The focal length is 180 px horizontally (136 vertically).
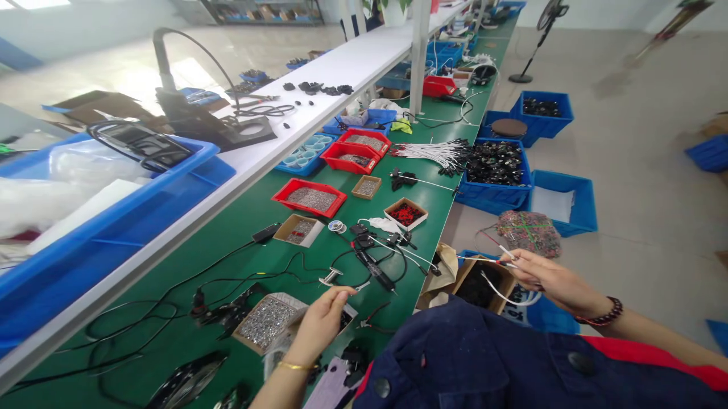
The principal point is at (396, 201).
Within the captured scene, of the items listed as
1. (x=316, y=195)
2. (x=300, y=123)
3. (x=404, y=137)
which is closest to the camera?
(x=300, y=123)

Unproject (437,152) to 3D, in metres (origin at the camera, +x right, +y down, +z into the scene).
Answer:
(0.226, -0.356, 1.003)

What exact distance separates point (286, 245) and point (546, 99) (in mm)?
2711

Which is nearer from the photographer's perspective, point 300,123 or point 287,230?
point 300,123

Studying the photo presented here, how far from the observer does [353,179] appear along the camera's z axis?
0.939 m

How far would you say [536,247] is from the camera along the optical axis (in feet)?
3.160

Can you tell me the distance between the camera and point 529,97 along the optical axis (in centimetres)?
178.9

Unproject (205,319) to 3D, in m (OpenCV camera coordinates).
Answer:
(-0.576, 0.477, 0.552)

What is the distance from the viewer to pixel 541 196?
1.698m

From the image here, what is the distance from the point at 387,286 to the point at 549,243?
3.010 feet

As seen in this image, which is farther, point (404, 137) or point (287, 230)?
point (404, 137)

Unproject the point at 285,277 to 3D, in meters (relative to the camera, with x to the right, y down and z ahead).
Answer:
(-0.406, 0.373, 0.672)

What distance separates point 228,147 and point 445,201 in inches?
30.47

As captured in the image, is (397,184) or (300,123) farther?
(397,184)

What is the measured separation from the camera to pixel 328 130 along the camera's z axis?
1133mm

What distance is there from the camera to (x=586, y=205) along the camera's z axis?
1.427m

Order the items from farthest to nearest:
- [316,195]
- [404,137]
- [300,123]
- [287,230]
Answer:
1. [404,137]
2. [316,195]
3. [287,230]
4. [300,123]

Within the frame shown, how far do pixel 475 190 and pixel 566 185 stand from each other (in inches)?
40.27

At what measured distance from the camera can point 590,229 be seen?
1.297 m

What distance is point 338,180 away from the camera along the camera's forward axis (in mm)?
940

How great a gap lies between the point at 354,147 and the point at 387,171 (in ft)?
0.792

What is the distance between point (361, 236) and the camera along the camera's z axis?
71.2 centimetres

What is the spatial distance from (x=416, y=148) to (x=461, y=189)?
0.553m
